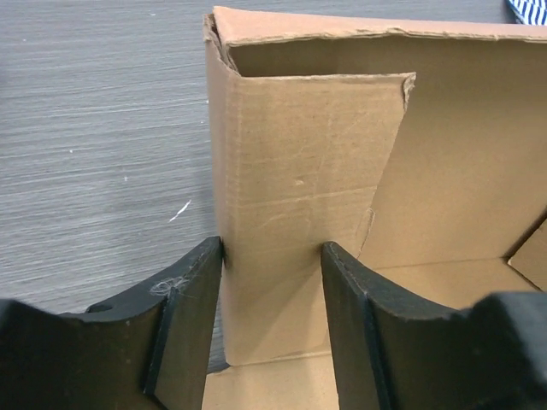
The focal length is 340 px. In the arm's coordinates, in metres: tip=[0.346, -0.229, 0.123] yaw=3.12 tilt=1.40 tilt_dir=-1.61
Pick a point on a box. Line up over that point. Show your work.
Box: pixel (386, 138)
Spot straight below the gripper: (269, 244)
Gap right in the picture ~ 0.035 m
Gap up in the picture ~ 0.021 m
Picture right, in the arm's axes = (cos(yaw), sin(yaw)) = (cos(3.12), sin(3.12)) = (-1.000, 0.022)
Picture up, in the arm's axes = (-sin(yaw), cos(yaw)) = (-0.022, -1.000)
Move = gap right * picture right + gap up * picture up = 0.035 * (-1.000, 0.022) + 0.021 * (-0.022, -1.000) = (-0.035, -0.020) m
Goal = tip + move = (0.346, -0.229) + (-0.035, -0.020) = (0.311, -0.249) m
Length of the move = sqrt((-0.035)**2 + (-0.020)**2) = 0.040 m
Lined up to begin with (within 0.02 m)? 0.040 >= 0.02, so no
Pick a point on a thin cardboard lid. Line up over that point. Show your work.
Thin cardboard lid: pixel (242, 27)
Spot straight below the gripper: (269, 244)
Gap right in the picture ~ -0.020 m
Gap up in the picture ~ 0.045 m
Picture right, in the arm's axes = (cos(yaw), sin(yaw)) = (cos(3.12), sin(3.12)) = (-1.000, 0.022)
Picture up, in the arm's axes = (-sin(yaw), cos(yaw)) = (-0.022, -1.000)
Move = gap right * picture right + gap up * picture up = -0.020 * (-1.000, 0.022) + 0.045 * (-0.022, -1.000) = (0.019, -0.045) m
Goal = tip + move = (0.346, -0.229) + (0.019, -0.045) = (0.365, -0.274) m
Length of the move = sqrt(0.019**2 + (-0.045)**2) = 0.049 m
Lined up to begin with (within 0.02 m)? 0.049 >= 0.02, so no
